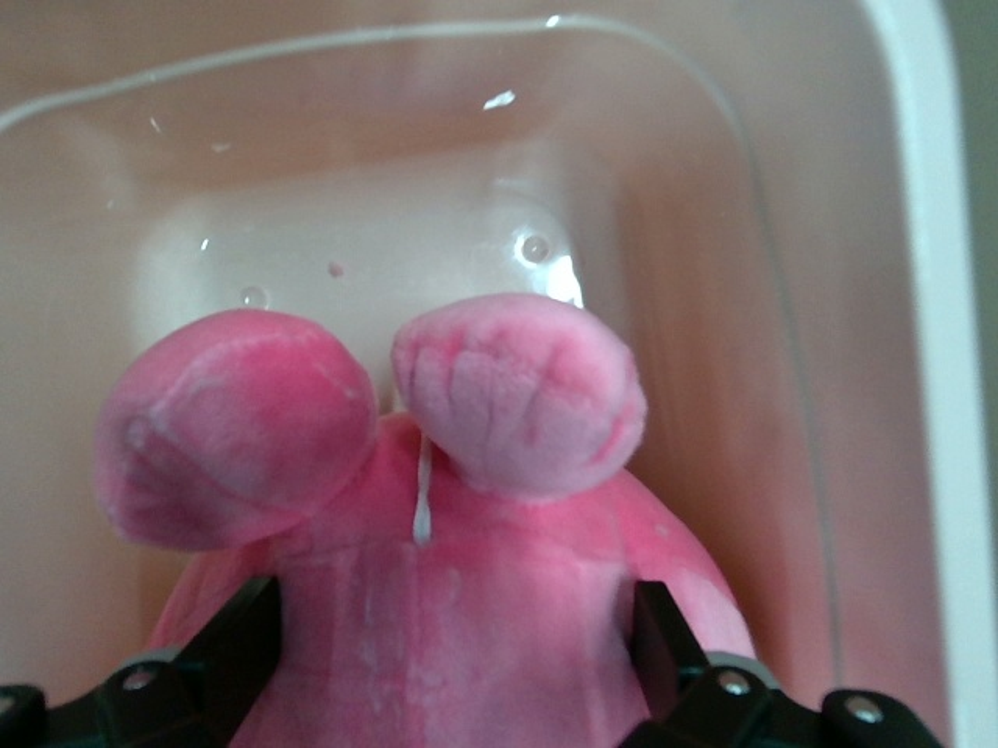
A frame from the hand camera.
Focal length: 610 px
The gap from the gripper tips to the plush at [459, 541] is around 2.3 cm.
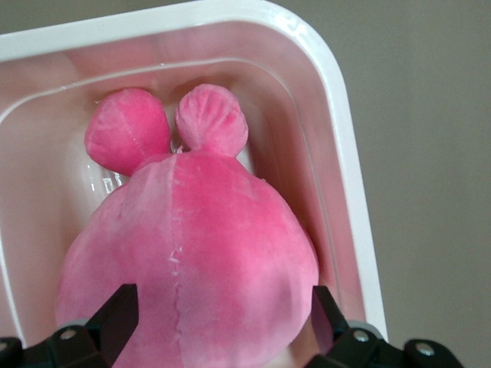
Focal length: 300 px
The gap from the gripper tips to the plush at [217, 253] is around 2.4 cm.
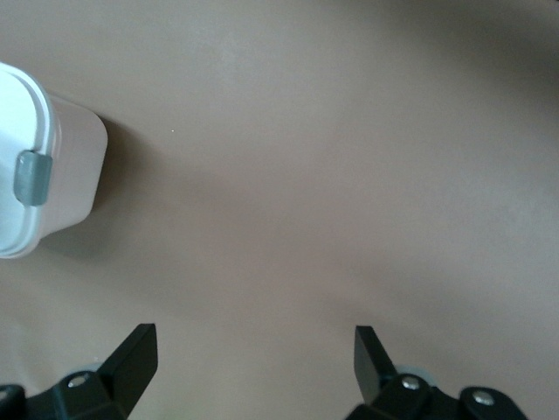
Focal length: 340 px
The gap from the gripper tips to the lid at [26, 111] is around 41.5 cm.
